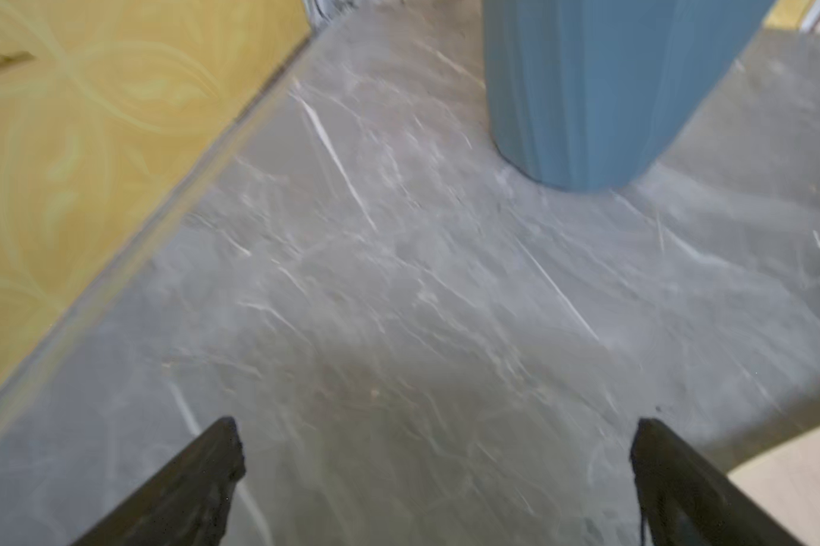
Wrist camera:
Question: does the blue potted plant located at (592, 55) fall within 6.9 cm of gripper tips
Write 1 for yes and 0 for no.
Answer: 0

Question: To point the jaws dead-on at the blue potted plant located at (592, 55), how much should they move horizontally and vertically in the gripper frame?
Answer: right by 6.4 cm, up by 7.0 cm

